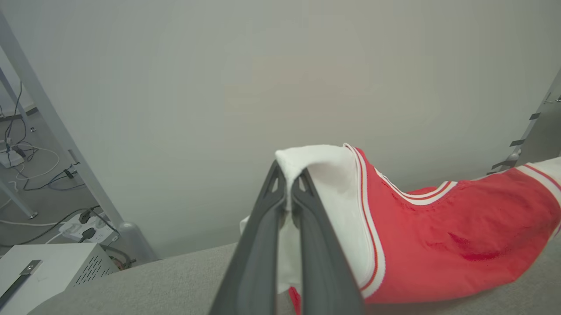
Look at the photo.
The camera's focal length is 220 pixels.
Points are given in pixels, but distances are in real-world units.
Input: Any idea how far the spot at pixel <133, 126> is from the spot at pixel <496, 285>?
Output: around 22.8 inches
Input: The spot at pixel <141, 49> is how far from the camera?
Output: around 12.9 inches
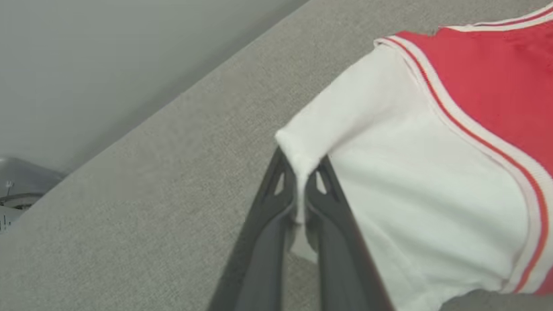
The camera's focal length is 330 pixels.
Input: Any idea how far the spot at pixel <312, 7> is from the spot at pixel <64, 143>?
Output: around 18.5 inches
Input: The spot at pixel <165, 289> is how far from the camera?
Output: around 9.6 inches
